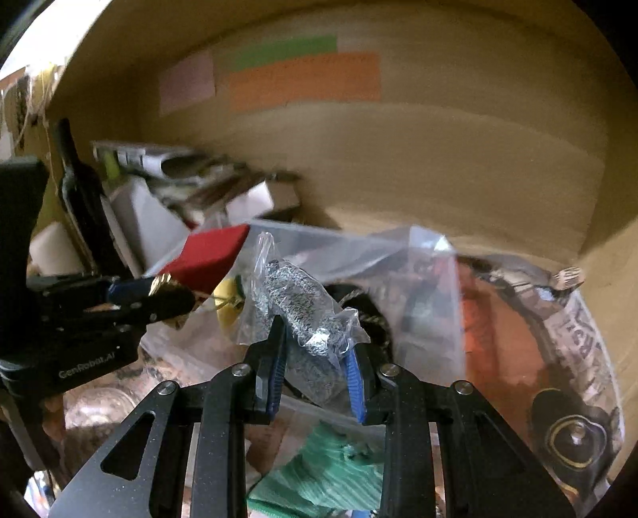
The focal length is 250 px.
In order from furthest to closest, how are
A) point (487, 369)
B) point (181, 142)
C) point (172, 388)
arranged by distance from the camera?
point (181, 142) > point (487, 369) > point (172, 388)

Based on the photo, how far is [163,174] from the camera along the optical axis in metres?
0.24

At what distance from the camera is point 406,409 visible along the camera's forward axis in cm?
5.6

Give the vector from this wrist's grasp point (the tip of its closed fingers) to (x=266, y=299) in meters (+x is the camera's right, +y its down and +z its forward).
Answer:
(-0.027, -0.017, 0.003)

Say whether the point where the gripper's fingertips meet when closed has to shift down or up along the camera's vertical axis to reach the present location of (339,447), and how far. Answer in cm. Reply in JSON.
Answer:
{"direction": "down", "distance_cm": 6.6}

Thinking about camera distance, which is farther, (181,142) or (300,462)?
(181,142)

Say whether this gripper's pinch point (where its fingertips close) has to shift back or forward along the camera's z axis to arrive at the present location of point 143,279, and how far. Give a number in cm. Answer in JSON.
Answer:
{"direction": "forward", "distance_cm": 2.3}

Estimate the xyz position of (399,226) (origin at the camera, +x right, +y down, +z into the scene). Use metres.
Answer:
(0.112, -0.048, 0.306)

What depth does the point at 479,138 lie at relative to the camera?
0.20 m

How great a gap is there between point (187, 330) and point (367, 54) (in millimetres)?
361

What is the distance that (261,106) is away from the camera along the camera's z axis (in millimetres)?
277

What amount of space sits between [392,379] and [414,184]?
0.837 feet

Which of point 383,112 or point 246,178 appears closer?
point 383,112

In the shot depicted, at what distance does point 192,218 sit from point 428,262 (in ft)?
0.93

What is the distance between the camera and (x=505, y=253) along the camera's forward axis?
254mm

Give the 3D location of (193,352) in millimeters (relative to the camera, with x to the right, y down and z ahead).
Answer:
(-120, 89, 214)

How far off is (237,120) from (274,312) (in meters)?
0.30

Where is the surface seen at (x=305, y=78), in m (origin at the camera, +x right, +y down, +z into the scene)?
(-0.010, -0.222, 0.235)

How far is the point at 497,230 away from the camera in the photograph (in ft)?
0.81

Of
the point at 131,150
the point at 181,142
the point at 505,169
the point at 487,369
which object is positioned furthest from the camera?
the point at 181,142

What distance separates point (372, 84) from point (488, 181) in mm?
172

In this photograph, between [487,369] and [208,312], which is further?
[208,312]

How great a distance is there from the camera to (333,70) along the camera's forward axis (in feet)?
0.72

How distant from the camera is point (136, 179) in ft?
0.83

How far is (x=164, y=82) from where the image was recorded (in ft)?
0.94

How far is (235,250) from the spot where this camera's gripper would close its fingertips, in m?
0.08

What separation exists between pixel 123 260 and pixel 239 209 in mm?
188
